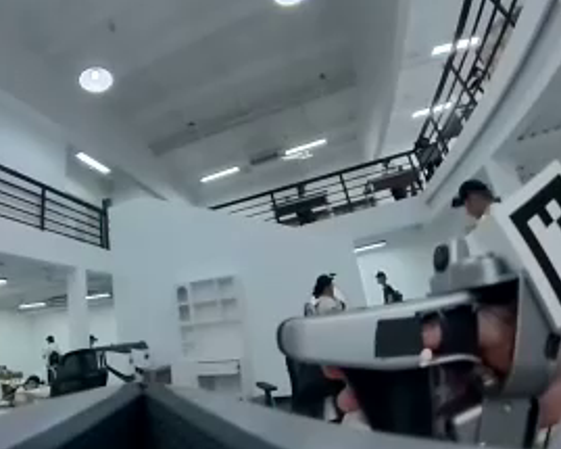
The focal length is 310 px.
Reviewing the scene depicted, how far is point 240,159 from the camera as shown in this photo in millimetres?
9389

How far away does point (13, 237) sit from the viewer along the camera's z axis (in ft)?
9.665

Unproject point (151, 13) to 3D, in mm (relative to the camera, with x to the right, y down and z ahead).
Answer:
(-1790, -3474, 4248)

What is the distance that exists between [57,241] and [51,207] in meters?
0.706

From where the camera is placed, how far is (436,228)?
273.37 inches

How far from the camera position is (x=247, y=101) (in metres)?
7.106

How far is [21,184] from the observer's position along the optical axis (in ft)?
11.452

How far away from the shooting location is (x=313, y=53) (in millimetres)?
6353

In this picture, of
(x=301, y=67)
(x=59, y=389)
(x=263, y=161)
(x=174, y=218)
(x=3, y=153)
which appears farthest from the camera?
(x=263, y=161)

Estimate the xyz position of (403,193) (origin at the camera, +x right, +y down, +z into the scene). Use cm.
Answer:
(242.1, -59.8, 652.6)

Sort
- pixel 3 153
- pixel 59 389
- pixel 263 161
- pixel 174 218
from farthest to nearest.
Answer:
pixel 263 161, pixel 174 218, pixel 3 153, pixel 59 389

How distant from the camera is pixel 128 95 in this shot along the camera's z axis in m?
5.679

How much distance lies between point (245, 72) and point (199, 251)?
391.5cm

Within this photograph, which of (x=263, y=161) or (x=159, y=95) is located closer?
(x=159, y=95)

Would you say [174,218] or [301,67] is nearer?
[174,218]

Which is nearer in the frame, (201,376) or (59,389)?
(59,389)

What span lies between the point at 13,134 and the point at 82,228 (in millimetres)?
2048

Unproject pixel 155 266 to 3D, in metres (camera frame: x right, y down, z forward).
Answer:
(-1.955, 0.685, 4.737)

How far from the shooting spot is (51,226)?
3980 mm

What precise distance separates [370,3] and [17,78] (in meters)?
5.878

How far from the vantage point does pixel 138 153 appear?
6.897 meters

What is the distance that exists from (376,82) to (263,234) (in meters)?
4.251

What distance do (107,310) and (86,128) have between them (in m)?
4.719
